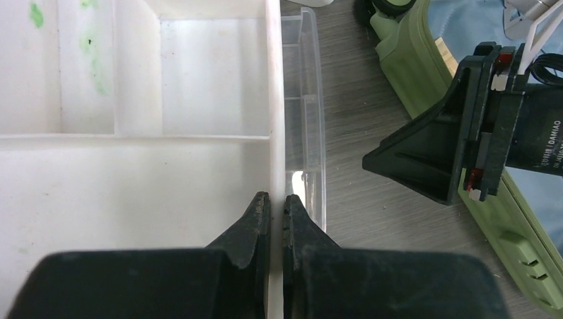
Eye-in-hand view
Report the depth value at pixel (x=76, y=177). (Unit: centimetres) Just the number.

18.9

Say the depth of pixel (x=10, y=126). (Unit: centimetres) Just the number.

19.6

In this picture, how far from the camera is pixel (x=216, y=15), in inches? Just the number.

8.5

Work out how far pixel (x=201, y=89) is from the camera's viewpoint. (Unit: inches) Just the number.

8.5

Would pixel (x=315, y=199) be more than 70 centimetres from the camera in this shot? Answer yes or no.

no

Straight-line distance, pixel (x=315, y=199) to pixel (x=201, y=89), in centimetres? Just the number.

20.2

